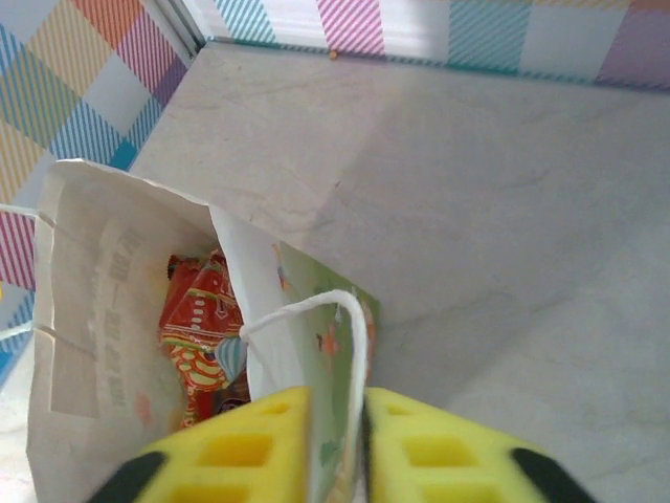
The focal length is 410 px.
> I need to know which of the point at (261, 293) and the point at (557, 319) is farther from the camera.
A: the point at (261, 293) B: the point at (557, 319)
B
> I need to know which of the point at (414, 450) and the point at (479, 381) is farther from the camera.
A: the point at (414, 450) B: the point at (479, 381)
B
> I need to know which of the point at (373, 261) and the point at (348, 140) is farther from the camera.
A: the point at (373, 261) B: the point at (348, 140)
B
> How far away does the point at (217, 373) sit from the point where this was shot?
A: 20.0 centimeters B: 10.4 centimeters
A
